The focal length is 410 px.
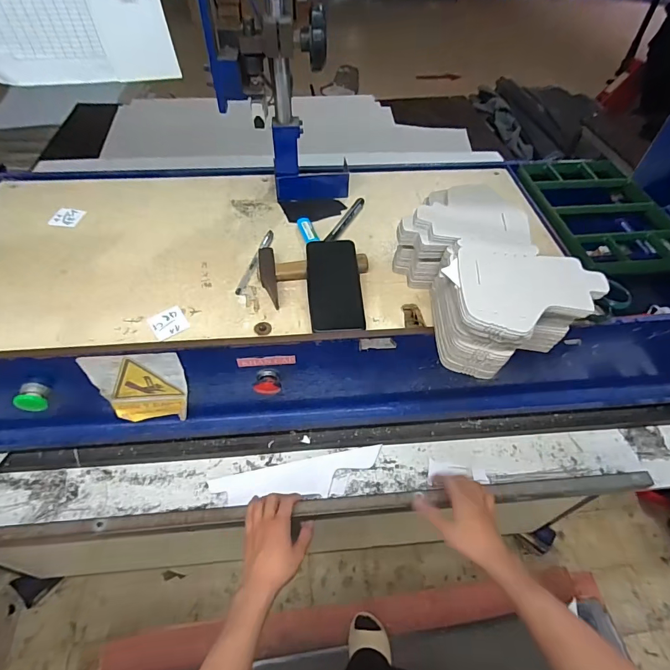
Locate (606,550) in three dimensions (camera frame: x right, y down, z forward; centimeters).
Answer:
(103.9, 82.5, 155.6)

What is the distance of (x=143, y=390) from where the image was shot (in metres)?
0.603

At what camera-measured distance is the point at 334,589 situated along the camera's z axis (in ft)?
4.858

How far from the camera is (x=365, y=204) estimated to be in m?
0.749

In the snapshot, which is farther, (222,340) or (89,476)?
(89,476)

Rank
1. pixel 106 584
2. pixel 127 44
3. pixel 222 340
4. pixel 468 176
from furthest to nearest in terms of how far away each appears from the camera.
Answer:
1. pixel 106 584
2. pixel 468 176
3. pixel 127 44
4. pixel 222 340

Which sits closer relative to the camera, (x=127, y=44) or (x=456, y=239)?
(x=456, y=239)

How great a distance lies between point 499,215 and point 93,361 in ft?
1.960

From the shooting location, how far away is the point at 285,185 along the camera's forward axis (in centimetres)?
74.0

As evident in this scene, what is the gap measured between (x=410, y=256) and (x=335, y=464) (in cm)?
38.2

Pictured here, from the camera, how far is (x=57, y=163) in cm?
141.8

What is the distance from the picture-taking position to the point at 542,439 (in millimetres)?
764

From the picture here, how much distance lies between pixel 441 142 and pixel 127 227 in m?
1.414

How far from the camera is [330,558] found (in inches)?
60.39

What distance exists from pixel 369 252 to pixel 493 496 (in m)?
0.437

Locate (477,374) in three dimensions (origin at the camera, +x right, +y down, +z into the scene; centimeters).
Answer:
(17.5, 4.8, 50.2)

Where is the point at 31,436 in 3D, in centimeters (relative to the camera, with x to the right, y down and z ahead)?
(-49.1, 16.4, 65.8)

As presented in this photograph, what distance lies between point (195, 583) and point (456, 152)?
75.66 inches

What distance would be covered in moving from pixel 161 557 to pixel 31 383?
1.211m

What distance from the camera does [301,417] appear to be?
27.52 inches

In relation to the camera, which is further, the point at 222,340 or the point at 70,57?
the point at 70,57

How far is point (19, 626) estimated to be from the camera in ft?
4.524

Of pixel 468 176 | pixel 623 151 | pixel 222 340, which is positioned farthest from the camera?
pixel 623 151
